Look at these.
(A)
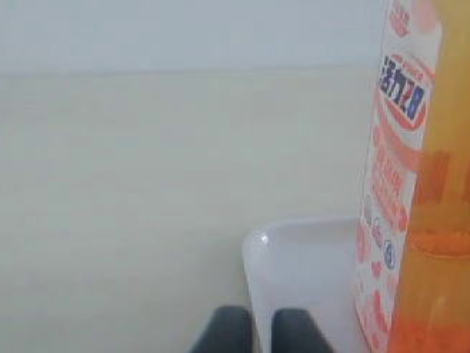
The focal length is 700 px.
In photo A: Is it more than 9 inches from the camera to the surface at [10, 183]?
Yes.
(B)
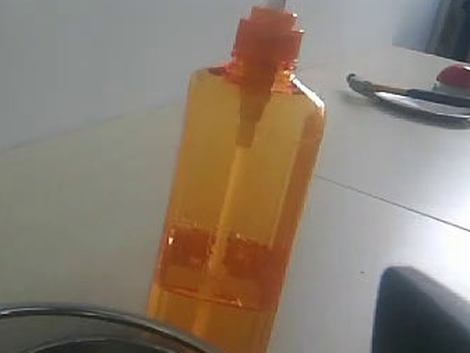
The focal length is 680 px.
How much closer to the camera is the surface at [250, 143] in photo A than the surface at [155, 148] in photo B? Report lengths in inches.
9.8 inches.
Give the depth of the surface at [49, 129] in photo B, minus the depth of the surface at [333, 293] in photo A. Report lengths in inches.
14.3 inches.
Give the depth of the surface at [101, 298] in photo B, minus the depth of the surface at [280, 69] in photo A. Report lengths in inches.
-7.5 inches.
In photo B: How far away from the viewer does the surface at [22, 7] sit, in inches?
26.3 inches.
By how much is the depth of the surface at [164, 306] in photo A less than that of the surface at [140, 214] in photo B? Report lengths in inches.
9.6 inches.
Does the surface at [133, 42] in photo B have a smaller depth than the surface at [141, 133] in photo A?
No.
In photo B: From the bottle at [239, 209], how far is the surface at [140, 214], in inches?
11.7 inches.
